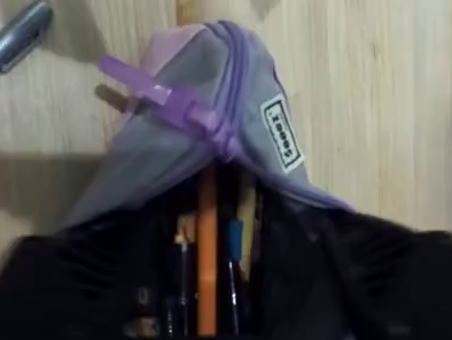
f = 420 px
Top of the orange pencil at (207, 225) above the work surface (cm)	5
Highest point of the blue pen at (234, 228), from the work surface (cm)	4
